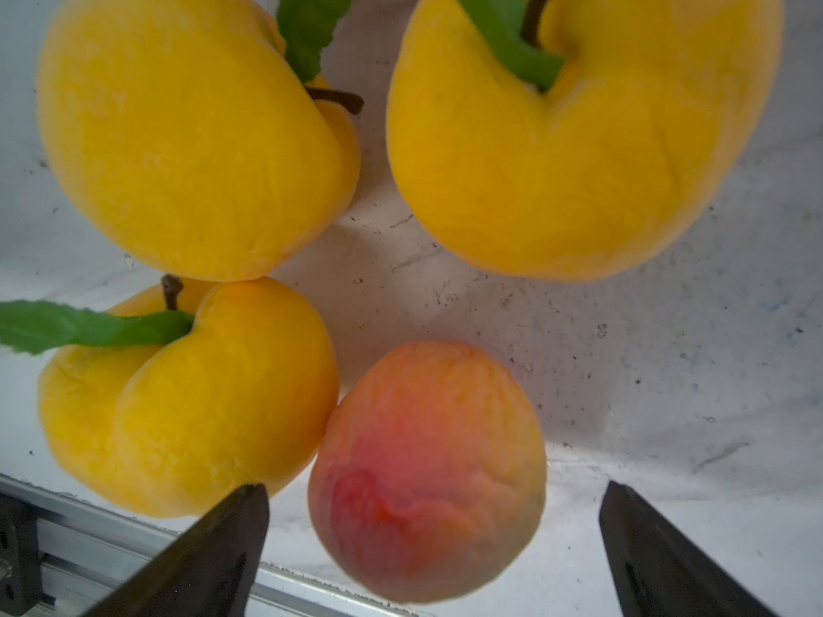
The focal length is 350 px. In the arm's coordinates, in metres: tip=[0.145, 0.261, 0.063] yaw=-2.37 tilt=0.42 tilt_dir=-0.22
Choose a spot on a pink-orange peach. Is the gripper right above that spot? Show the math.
Pink-orange peach: at (429, 472)
Going straight down, the gripper lands at: (438, 504)
Offset right in the image ≈ 0.002 m
Offset up in the image ≈ 0.018 m
Image right, in the arm's axes = (cos(yaw), sin(yaw)) = (cos(-2.37), sin(-2.37)) = (-0.717, -0.697)
Image up, in the arm's axes = (-sin(yaw), cos(yaw)) = (0.697, -0.717)
Move = offset right * image right + offset up * image up = 0.002 * (-0.717, -0.697) + 0.018 * (0.697, -0.717) = (0.011, -0.014) m
New position = tip + move = (0.145, 0.261) + (0.011, -0.014) = (0.156, 0.247) m
Distance to move = sqrt(0.011^2 + (-0.014)^2) = 0.018 m
Lined up (within 0.02 m)? 0.018 < 0.02, so yes
